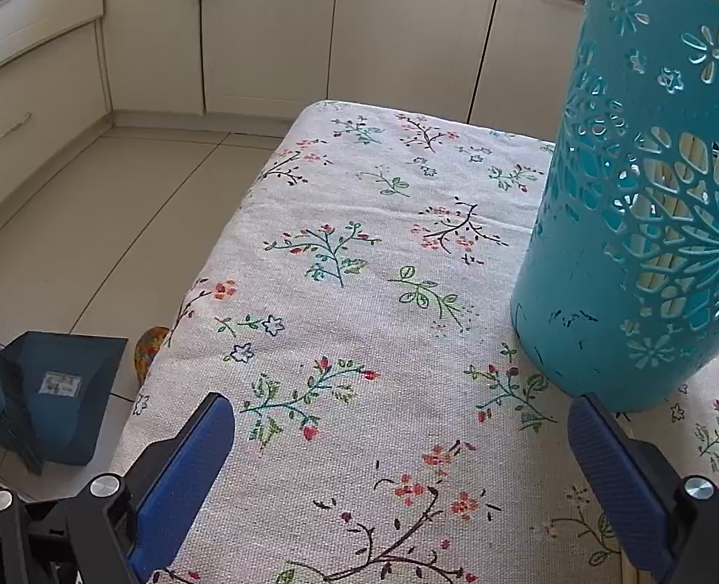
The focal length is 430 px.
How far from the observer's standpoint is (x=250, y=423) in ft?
0.48

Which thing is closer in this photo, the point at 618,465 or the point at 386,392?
the point at 618,465

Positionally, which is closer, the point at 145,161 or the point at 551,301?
the point at 551,301

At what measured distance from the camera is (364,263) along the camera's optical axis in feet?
0.69

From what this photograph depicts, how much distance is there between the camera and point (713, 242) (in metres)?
0.09

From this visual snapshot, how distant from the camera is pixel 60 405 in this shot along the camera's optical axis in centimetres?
53.4

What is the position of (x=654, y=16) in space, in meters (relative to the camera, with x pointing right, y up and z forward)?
(0.074, 0.071, 0.072)

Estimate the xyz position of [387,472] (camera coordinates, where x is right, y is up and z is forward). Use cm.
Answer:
(0.9, -6.3, 13.9)

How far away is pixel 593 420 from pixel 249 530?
0.11 m

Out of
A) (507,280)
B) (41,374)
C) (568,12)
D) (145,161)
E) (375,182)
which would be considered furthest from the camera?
(145,161)

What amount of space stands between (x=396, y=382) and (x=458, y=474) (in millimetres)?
44

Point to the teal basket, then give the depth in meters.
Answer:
(700,216), 0.088 meters

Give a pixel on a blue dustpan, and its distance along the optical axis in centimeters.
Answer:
[62,390], 56.0 centimeters

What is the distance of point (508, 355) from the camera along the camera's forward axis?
17.9 centimetres

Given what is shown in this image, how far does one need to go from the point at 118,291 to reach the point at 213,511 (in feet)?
2.49

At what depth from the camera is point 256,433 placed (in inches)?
5.64

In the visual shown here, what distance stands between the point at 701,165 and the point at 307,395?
151 mm

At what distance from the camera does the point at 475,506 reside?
13.0 centimetres

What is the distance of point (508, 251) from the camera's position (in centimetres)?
22.7

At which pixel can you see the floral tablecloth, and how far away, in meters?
[333,355], 0.170 meters
